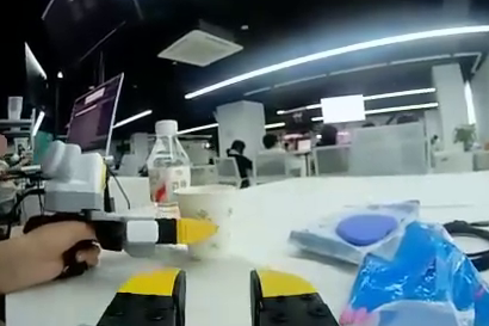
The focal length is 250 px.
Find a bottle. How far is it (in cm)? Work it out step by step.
Position in the image: (168, 163)
Endpoints: (148, 169), (190, 169)
Span in pixels = 190 − 148 = 42 px
Actual span ≈ 5.7 cm
Depth = focal length × actual span ÷ span in pixels = 250 × 5.7 ÷ 42 = 33.9 cm
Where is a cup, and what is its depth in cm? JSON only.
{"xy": [203, 202], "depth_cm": 26.9}
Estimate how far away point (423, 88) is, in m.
3.74
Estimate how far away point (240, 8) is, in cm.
277.3
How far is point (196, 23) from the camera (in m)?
2.99
